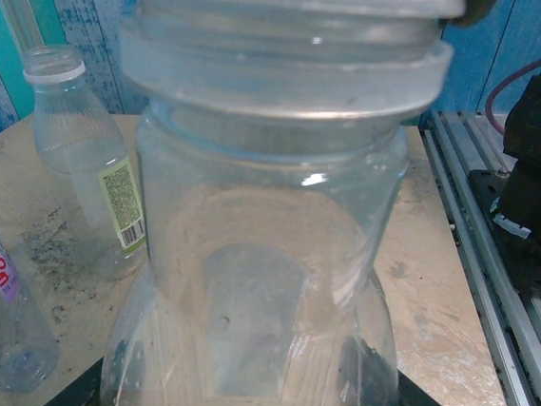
**Which half of the picture would contain the labelled bottle at (81, 149), right or left, after a flip that keeps the top and bottom edges where they are?**
right

**Does dragging the labelled bottle at (81, 149) leftward take it away from the middle of the image?**
yes

